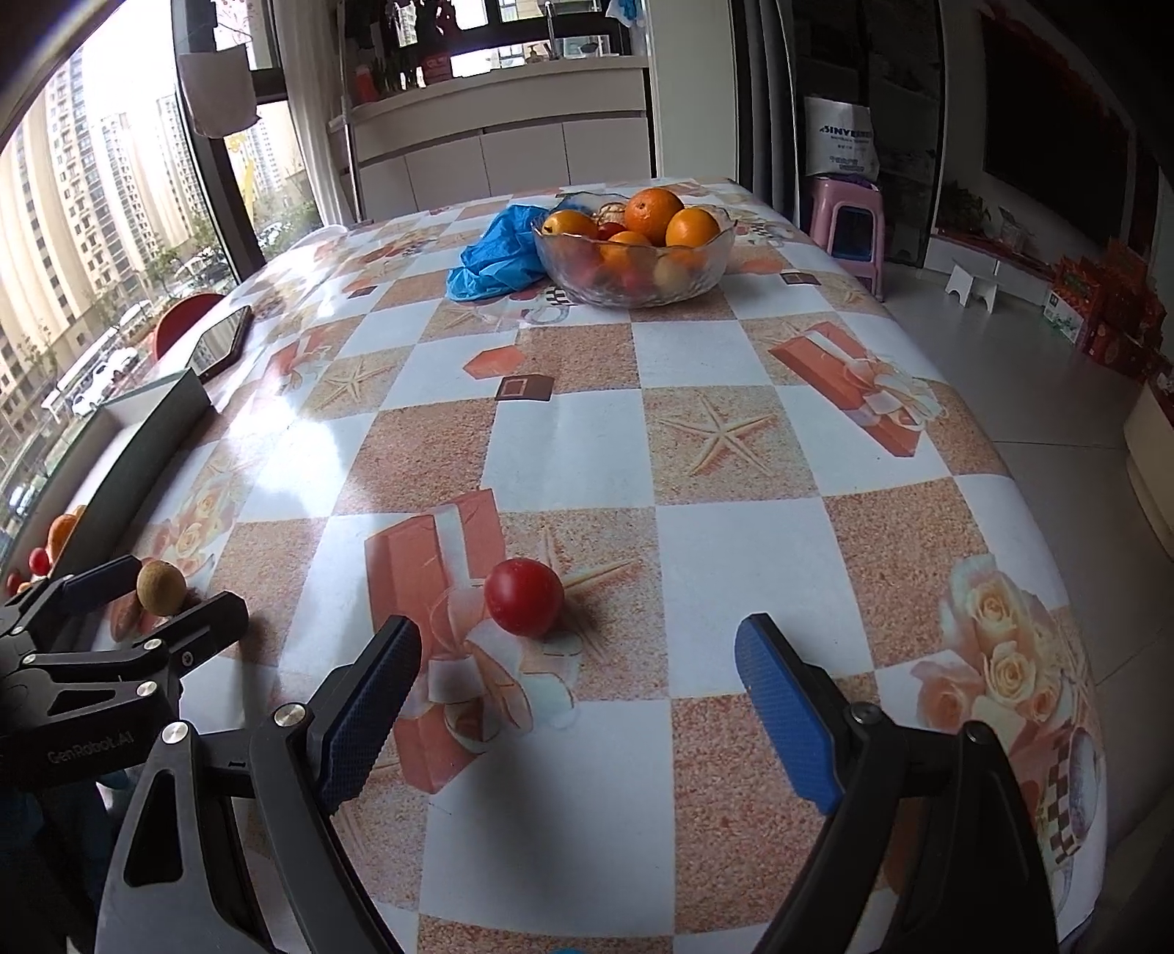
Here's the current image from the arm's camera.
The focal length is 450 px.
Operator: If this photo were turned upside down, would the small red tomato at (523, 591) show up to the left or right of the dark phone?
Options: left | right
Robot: left
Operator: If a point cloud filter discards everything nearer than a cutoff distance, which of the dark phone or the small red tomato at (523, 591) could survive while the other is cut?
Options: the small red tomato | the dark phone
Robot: the dark phone
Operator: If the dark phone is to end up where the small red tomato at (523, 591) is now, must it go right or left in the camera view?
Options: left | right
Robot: right
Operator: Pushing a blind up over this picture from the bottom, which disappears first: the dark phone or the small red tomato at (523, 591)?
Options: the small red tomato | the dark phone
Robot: the small red tomato
